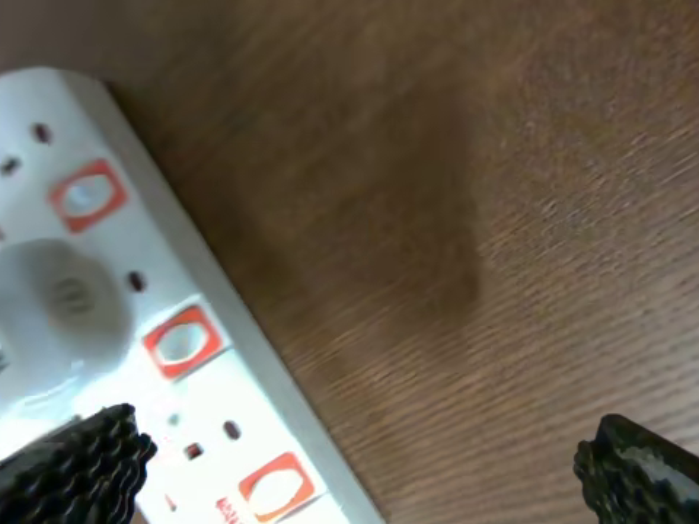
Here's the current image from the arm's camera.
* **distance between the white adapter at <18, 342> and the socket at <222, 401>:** 56 millimetres.
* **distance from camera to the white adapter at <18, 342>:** 122 millimetres.
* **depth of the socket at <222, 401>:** 148 millimetres.
